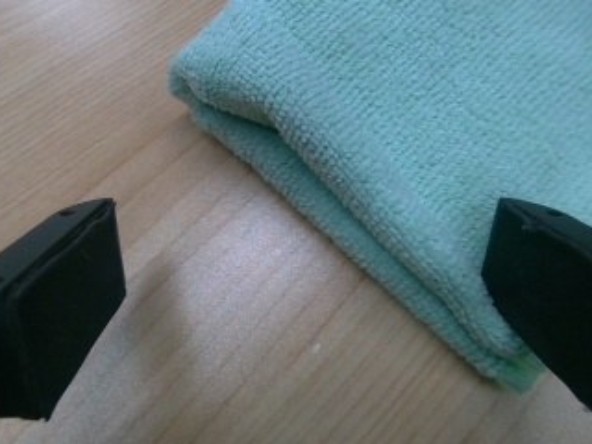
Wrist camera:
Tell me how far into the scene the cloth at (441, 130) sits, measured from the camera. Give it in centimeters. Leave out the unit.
9.9
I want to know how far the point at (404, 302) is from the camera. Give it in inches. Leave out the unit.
4.1
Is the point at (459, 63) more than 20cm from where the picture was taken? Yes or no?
No.
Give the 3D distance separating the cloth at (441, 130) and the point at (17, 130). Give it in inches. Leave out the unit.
5.0
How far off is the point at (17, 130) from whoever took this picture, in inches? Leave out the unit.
4.9
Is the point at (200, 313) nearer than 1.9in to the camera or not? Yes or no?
No.
